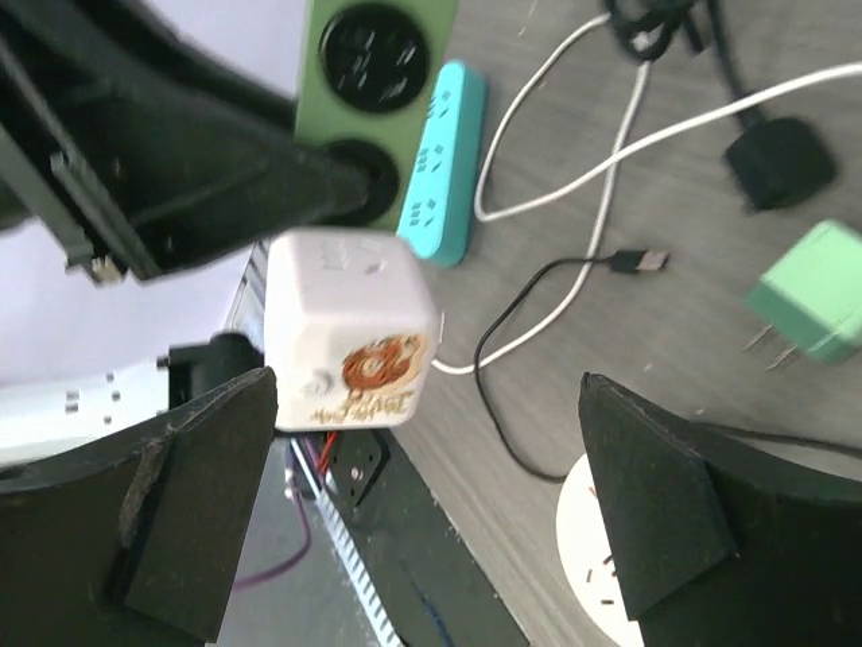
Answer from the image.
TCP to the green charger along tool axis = 2 inches
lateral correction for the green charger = Right
